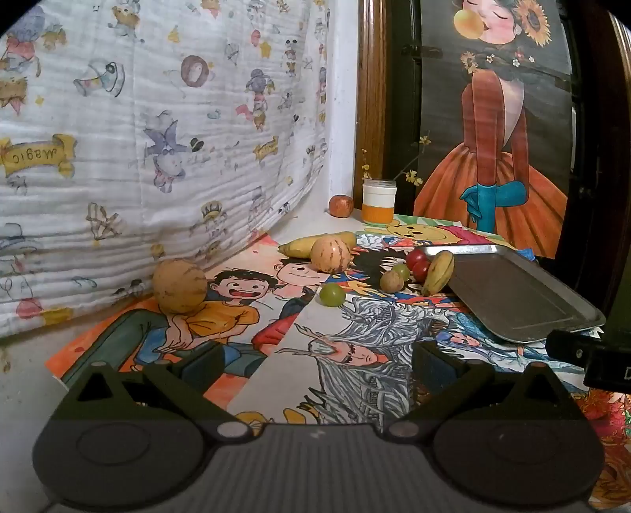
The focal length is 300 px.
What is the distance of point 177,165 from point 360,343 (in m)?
0.229

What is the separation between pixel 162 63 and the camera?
17.6cm

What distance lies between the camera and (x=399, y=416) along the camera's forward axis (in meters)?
0.160

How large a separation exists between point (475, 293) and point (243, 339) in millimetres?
294

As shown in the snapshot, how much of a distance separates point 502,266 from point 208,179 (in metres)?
0.463

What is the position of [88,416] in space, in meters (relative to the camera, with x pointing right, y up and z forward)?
(-0.057, -0.036, 0.049)

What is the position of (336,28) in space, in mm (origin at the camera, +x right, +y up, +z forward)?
(50, 689, 607)

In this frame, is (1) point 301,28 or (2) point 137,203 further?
(1) point 301,28

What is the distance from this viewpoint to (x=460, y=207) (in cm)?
90.5

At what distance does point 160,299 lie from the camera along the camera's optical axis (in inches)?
9.17

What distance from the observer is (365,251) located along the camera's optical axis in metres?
0.489

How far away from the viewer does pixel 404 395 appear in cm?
17.7

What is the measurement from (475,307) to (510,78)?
948 millimetres

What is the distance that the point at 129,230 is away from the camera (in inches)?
8.01

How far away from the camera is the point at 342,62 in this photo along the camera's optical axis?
2.155ft

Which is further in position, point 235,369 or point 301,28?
point 301,28

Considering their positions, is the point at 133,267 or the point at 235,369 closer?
the point at 235,369
